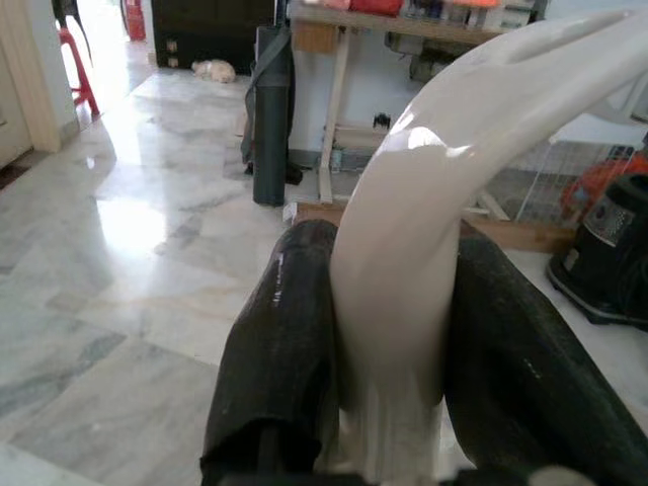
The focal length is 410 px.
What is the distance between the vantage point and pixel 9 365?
2.969ft

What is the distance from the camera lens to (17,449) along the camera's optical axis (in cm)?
78.4

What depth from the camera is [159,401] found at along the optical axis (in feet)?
2.872

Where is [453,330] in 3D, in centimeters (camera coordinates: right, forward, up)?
(2.0, 6.5, -1.5)

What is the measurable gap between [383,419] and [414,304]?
26 millimetres

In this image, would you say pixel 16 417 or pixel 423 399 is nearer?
pixel 423 399

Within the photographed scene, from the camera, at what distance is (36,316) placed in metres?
1.018

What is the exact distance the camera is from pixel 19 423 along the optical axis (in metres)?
0.816

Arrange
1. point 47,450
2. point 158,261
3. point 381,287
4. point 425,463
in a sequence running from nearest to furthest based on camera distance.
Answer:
1. point 381,287
2. point 425,463
3. point 47,450
4. point 158,261

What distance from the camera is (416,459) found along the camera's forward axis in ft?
0.264

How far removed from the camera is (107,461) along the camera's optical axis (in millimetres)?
780

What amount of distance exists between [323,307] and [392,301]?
0.42 inches

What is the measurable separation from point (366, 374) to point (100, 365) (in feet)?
3.415

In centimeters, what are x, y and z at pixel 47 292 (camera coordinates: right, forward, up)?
(-74.5, 108.9, -14.8)

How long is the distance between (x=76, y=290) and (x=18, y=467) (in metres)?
0.461

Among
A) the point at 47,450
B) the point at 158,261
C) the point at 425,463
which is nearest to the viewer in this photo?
the point at 425,463

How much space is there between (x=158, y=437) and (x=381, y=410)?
0.906 metres

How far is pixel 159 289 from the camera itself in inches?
45.32

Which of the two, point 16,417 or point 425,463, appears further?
point 16,417

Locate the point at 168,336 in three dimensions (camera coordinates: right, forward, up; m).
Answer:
(-0.391, 1.016, -0.249)

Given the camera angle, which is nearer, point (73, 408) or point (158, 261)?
point (73, 408)

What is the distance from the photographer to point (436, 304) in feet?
0.202

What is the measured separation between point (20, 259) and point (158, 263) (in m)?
0.384
